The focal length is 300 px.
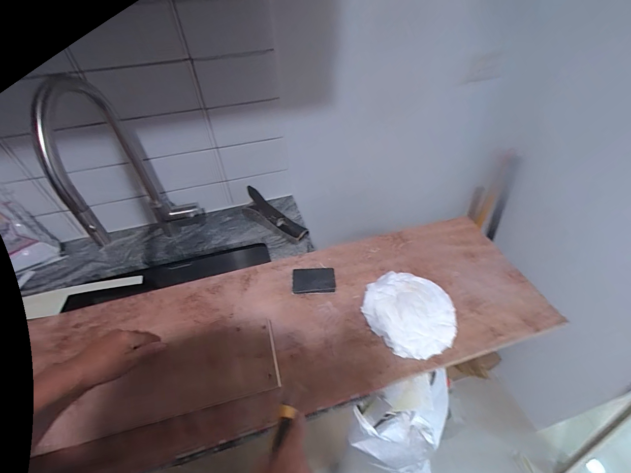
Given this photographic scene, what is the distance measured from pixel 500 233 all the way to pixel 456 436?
0.817 m

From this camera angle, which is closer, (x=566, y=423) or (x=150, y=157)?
(x=150, y=157)

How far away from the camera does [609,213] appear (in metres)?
1.004

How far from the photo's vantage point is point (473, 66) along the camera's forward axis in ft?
2.717

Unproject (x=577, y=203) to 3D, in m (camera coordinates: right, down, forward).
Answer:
(0.903, -0.115, 1.044)

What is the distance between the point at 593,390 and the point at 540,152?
853mm

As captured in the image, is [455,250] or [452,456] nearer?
[455,250]

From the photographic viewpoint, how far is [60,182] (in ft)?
1.363

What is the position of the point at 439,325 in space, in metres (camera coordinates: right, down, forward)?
(0.241, 0.174, 0.589)

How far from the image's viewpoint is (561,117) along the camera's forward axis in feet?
3.101

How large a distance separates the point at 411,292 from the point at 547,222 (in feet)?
2.676

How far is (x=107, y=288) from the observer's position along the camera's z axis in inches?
27.77

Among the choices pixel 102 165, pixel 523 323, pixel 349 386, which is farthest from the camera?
pixel 102 165

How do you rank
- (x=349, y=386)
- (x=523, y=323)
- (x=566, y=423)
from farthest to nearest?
1. (x=566, y=423)
2. (x=523, y=323)
3. (x=349, y=386)

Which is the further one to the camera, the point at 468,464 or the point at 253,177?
the point at 468,464

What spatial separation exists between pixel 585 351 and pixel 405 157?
0.969m

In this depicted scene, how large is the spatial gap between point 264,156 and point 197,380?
544mm

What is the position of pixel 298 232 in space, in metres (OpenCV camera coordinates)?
(-0.042, -0.010, 0.763)

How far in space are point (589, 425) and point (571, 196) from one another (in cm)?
80.7

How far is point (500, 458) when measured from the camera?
114.9 centimetres

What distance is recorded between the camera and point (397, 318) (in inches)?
23.56

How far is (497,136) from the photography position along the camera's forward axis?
100.9 centimetres

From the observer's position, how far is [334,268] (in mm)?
698
